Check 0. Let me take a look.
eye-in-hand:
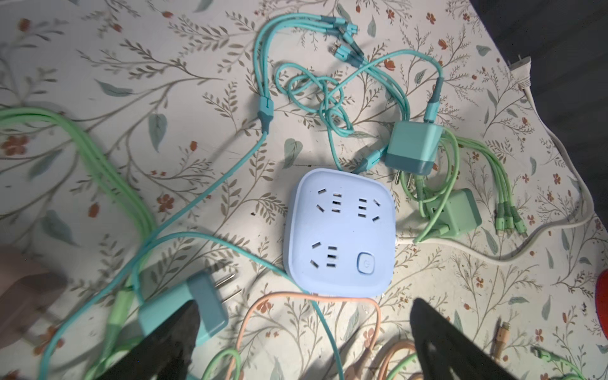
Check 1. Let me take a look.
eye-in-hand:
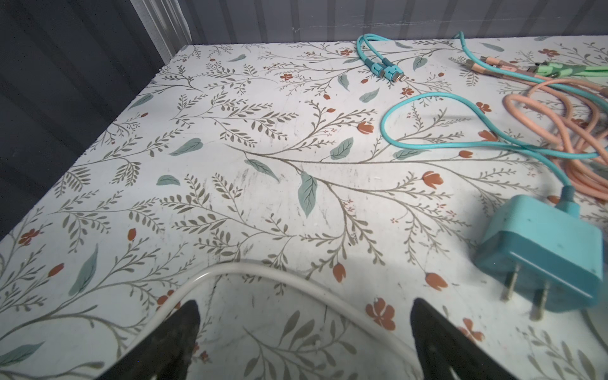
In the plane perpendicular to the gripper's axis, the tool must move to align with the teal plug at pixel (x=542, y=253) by 120 millimeters to the right and 14 millimeters up.
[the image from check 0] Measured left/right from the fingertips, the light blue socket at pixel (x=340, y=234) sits 33 millimeters to the right.
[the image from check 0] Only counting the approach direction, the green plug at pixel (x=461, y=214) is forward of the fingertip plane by 124 millimeters.
